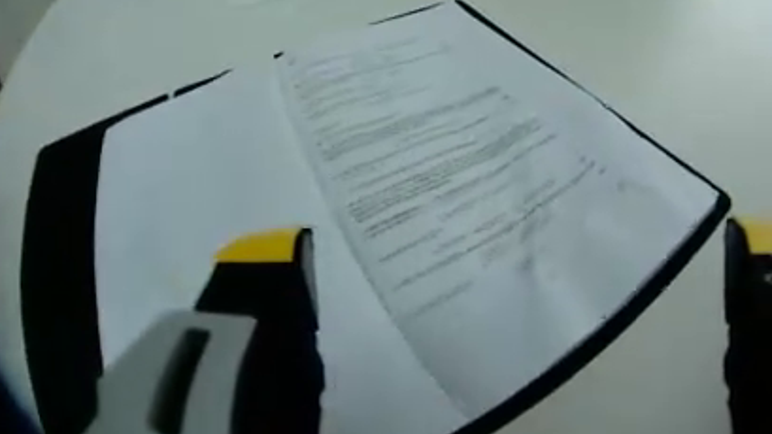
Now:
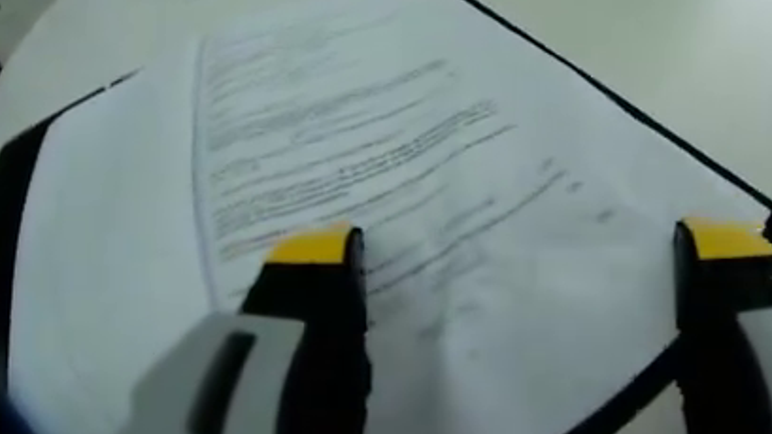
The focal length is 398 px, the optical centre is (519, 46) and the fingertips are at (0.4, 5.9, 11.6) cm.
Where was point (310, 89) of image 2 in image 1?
[401, 107]
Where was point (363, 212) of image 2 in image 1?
[464, 192]
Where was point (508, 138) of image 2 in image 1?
[557, 143]
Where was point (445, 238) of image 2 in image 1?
[524, 207]
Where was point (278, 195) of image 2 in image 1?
[397, 187]
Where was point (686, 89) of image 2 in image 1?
[669, 104]
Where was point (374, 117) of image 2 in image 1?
[456, 129]
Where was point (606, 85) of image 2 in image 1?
[615, 108]
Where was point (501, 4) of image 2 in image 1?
[523, 33]
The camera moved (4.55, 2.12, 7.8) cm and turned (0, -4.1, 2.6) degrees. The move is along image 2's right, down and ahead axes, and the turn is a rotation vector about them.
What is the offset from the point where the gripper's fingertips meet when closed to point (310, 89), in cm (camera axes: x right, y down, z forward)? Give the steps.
In image 1: (401, 107)
Lens distortion: too large to triangulate
Estimated depth ≈ 18.0 cm
Right of the camera ≈ -10.6 cm
Down from the camera ≈ 2.2 cm
From the fingertips = (right, down, depth) − fingertips = (-10.6, 2.2, 18.0) − (0.4, 5.9, 11.6) = (-11.0, -3.7, 6.4) cm
If I closed now, would that point be between the fingertips? no
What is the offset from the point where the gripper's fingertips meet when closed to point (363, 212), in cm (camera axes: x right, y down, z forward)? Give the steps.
In image 1: (464, 192)
Lens distortion: too large to triangulate
Estimated depth ≈ 12.4 cm
Right of the camera ≈ -5.5 cm
Down from the camera ≈ 5.8 cm
From the fingertips = (right, down, depth) − fingertips = (-5.5, 5.8, 12.4) − (0.4, 5.9, 11.6) = (-5.9, -0.1, 0.8) cm
If I closed now, would that point be between the fingertips? no
